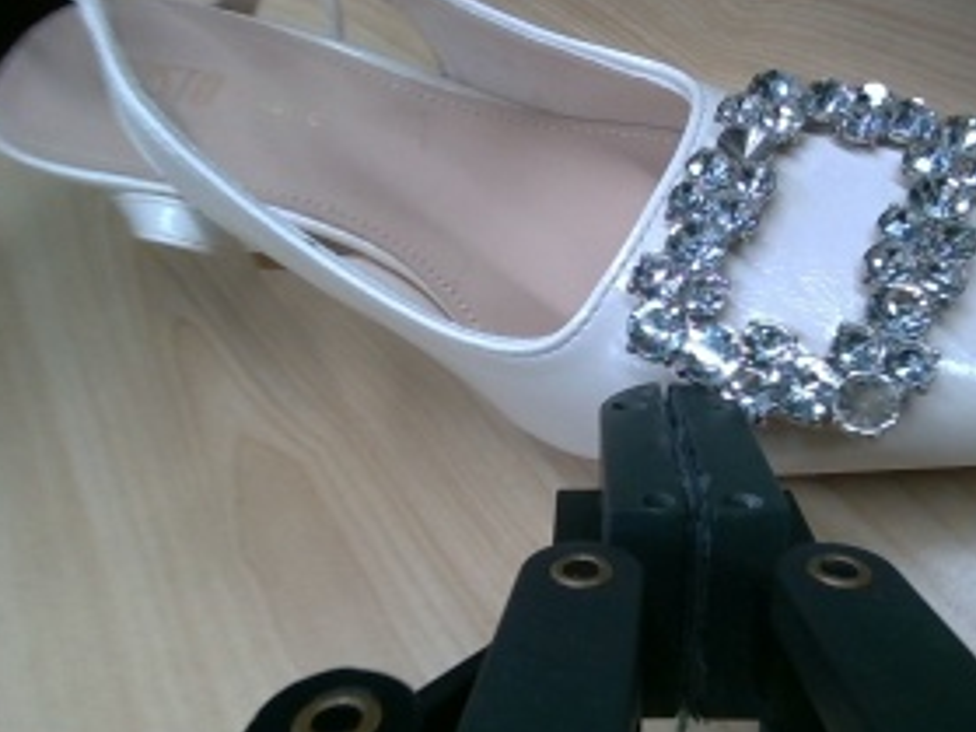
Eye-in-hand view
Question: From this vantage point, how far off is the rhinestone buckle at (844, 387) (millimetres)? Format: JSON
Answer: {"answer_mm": 99}

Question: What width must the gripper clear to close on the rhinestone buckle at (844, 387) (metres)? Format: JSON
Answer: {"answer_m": 0.041}

